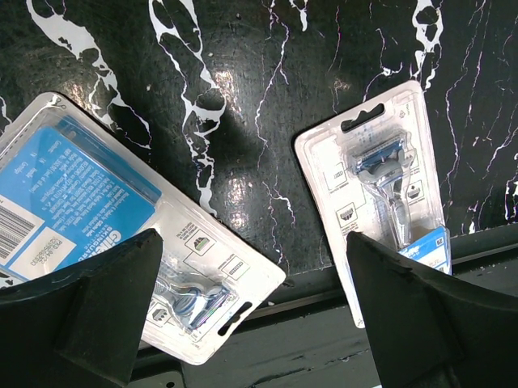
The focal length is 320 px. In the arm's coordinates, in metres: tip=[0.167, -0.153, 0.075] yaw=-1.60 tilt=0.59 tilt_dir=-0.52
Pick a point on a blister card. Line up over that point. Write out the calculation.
Blister card: at (369, 170)
Where the gripper would land: (226, 192)
Gap right in the picture ≈ 0.099 m
Gap up in the picture ≈ 0.012 m
Picture right, in the arm's axes = (cos(yaw), sin(yaw)) = (cos(-1.60), sin(-1.60)) = (-0.029, -1.000)
Picture up, in the arm's axes = (-sin(yaw), cos(yaw)) = (1.000, -0.029)
Move = gap right × picture right + gap up × picture up = 0.099 × (-0.029, -1.000) + 0.012 × (1.000, -0.029) = (0.009, -0.099) m
New position = tip + move = (0.167, -0.153) + (0.009, -0.099) = (0.176, -0.252) m
Distance to move = √(0.009² + (-0.099)²) = 0.099 m
Lined up before the move (within 0.02 m)? 0.099 ≥ 0.02, so no
